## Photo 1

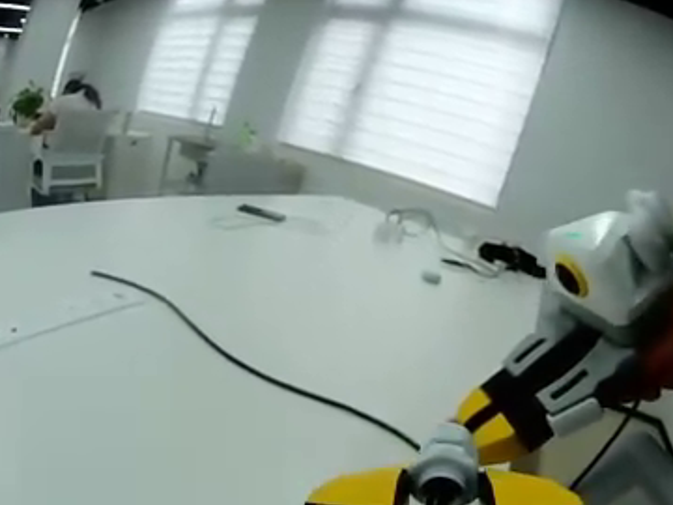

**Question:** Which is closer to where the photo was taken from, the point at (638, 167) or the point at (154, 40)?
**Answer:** The point at (638, 167) is closer to the camera.

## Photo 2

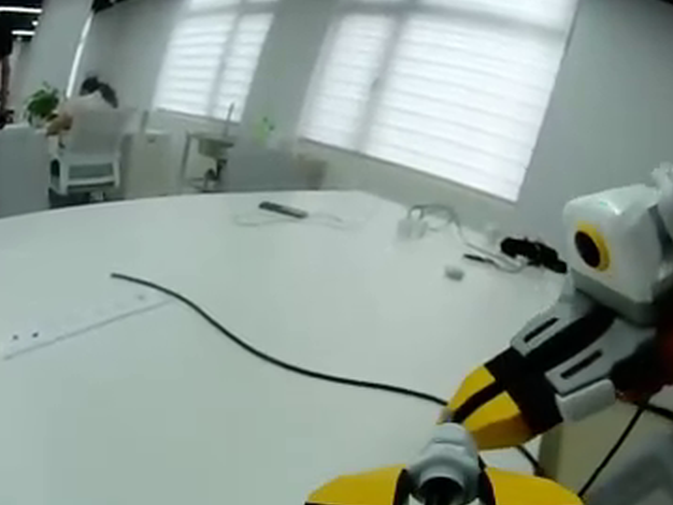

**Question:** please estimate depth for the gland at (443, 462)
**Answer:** Looks like 0.3 feet.

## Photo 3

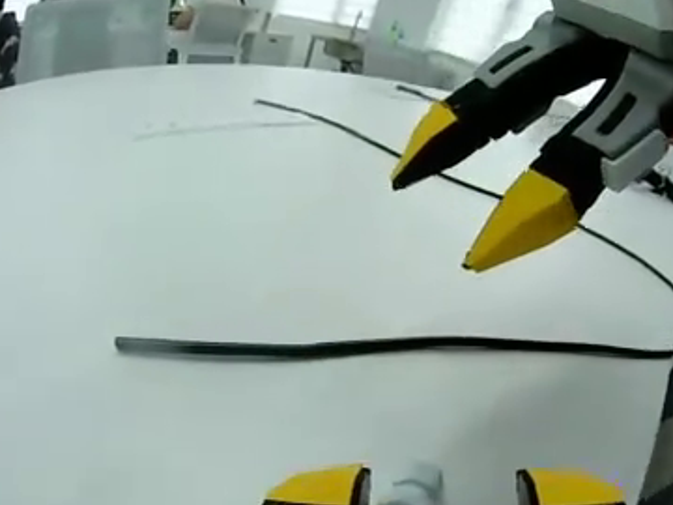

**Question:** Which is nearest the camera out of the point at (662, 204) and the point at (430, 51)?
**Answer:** The point at (662, 204) is nearer the lens.

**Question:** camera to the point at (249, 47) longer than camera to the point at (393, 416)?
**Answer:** yes

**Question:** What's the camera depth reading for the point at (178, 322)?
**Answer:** The camera is 0.7 feet from the point at (178, 322).

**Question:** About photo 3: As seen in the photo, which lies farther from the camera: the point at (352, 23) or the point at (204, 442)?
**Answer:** The more distant is the point at (352, 23).

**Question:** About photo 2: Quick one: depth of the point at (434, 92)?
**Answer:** Looks like 8.0 feet.

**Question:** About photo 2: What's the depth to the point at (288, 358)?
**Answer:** Roughly 1.7 feet.

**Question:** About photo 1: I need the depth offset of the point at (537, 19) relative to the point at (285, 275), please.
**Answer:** 3.8 feet more distance.

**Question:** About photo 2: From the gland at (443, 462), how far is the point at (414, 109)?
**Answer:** Best guess: 8.8 feet.

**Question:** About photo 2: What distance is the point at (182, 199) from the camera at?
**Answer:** I'd estimate 4.1 feet.

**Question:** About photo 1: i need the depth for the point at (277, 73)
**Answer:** Maybe 10.1 feet.

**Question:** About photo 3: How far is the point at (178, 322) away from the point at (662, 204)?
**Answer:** Around 4.8 feet.

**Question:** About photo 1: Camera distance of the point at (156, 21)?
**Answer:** Roughly 13.4 feet.

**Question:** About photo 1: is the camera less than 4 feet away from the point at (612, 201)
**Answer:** no

